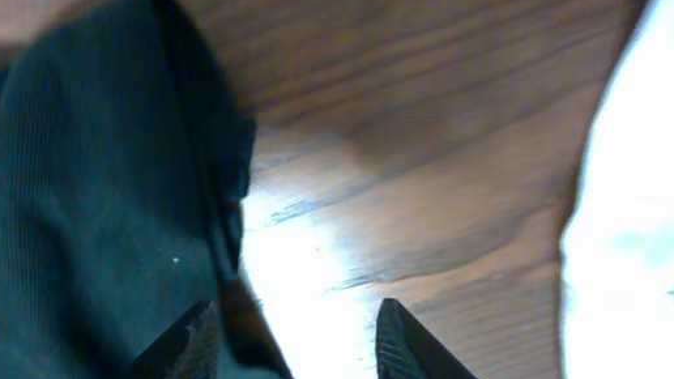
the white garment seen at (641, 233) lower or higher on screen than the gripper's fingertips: higher
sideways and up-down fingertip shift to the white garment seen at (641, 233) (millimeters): right: 108, then up: 1
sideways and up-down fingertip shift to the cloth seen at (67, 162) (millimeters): left: 66, then up: 25
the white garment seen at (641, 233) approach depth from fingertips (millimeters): 42
